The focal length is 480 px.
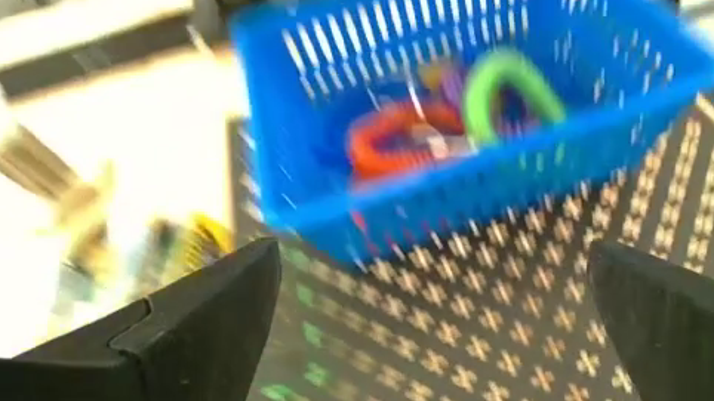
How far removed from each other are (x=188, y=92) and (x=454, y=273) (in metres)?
0.340

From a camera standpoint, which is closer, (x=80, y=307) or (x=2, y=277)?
(x=80, y=307)

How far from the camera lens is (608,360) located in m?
0.270

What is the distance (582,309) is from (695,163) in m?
0.143

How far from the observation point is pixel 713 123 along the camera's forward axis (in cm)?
33.6

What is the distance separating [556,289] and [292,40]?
27.6cm

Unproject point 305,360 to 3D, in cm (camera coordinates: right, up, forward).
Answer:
(-3.2, -10.3, 31.7)

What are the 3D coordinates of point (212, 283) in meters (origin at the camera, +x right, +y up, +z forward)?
(-0.024, -0.014, 0.085)

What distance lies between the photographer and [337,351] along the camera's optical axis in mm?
314

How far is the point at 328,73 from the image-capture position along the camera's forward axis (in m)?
0.418

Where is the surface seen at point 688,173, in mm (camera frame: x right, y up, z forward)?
(234, 19, 319)

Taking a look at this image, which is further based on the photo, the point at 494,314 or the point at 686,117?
the point at 686,117

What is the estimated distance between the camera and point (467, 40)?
42.0 centimetres

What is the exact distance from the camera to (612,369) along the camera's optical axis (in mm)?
267

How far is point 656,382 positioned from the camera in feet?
0.269

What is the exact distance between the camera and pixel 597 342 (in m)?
0.277

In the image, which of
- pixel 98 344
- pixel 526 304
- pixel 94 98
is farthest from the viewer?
pixel 94 98

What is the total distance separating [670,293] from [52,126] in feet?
1.925

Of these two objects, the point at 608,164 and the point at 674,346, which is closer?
the point at 674,346

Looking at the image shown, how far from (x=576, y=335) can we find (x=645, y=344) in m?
0.220

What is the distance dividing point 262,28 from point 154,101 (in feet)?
0.633

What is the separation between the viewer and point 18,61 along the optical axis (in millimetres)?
592

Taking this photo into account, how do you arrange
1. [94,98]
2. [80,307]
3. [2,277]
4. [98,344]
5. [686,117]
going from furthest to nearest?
[94,98]
[2,277]
[686,117]
[80,307]
[98,344]
